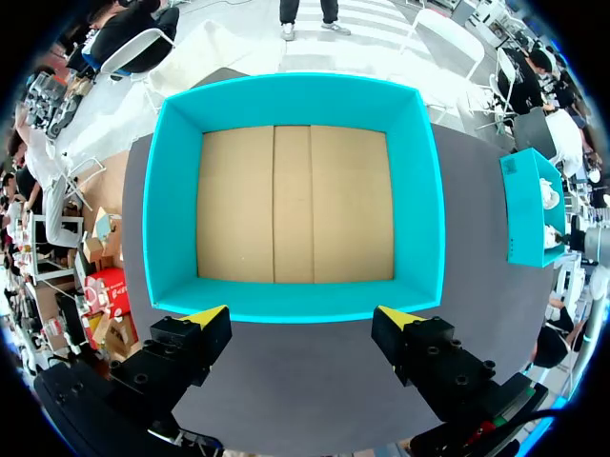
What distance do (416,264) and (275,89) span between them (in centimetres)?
31.9

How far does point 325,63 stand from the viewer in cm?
35.3

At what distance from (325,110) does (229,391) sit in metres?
0.609

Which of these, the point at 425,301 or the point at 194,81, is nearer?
the point at 425,301

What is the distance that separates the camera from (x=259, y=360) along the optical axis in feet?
1.110

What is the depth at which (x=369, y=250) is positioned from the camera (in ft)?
1.094

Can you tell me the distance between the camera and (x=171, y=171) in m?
0.246

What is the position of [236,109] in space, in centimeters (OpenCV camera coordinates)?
(-10.6, -19.8, 26.7)

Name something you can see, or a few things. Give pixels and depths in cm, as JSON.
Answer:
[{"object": "empty box", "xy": [172, 190], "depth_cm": 25.6}]

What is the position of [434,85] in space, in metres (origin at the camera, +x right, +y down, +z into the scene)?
(0.357, -0.405, 0.348)

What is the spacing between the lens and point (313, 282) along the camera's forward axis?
1.088 ft

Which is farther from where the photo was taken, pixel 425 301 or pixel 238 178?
pixel 238 178

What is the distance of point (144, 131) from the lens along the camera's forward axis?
0.335m

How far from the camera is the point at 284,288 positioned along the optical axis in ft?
0.989

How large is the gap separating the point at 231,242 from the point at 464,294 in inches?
20.33

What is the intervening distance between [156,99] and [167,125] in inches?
12.10

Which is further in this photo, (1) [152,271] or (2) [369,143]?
(2) [369,143]

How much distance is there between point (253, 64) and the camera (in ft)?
1.157
